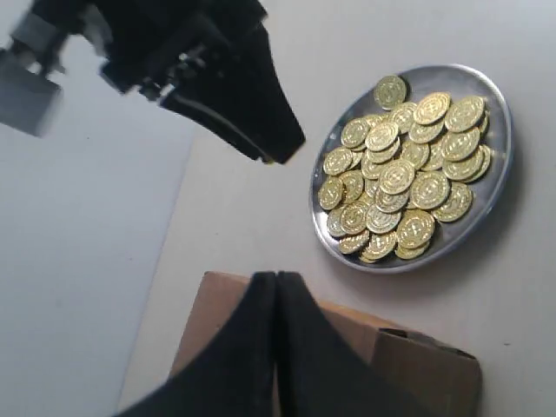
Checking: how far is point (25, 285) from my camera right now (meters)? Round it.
0.57 m

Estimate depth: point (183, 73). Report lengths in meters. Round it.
0.22 m

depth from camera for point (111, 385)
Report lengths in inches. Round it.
25 in

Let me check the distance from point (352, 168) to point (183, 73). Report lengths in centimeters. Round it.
25 cm

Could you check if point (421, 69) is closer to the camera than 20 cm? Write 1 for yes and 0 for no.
0

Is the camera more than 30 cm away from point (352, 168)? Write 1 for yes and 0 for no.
1

